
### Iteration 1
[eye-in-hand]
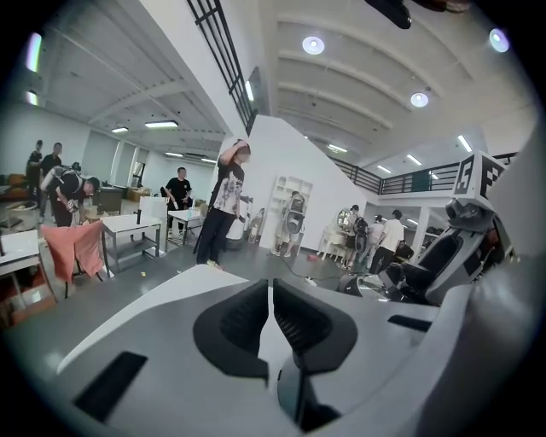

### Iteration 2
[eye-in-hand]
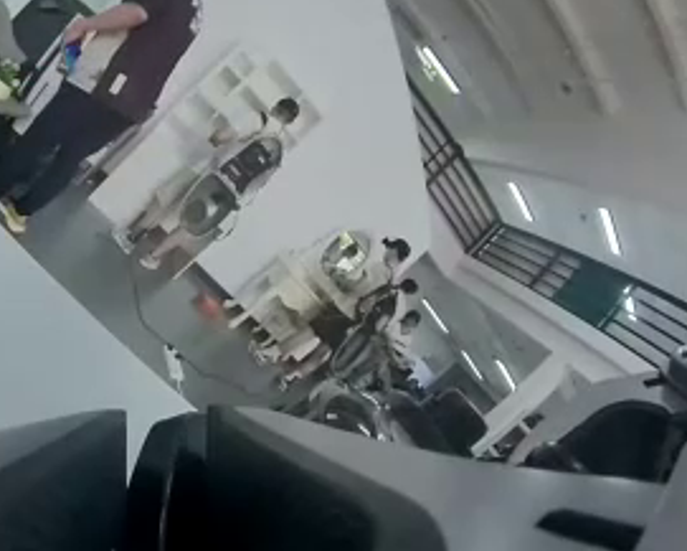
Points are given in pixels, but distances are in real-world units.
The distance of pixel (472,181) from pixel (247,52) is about 4.7m.
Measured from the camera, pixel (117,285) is 2.1m away.
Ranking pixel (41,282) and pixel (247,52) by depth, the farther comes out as pixel (247,52).
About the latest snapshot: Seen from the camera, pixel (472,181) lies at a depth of 6.7m.
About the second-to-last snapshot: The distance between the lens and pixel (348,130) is 6.0m.
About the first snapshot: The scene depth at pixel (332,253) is 3.6m.
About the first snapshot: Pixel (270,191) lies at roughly 3.7m from the camera.
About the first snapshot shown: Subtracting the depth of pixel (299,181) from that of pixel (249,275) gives -1.7m.
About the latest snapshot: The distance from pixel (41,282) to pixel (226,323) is 3.3m.
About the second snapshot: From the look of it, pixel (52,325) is 0.3m from the camera.
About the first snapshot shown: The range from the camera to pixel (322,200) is 3.7m.
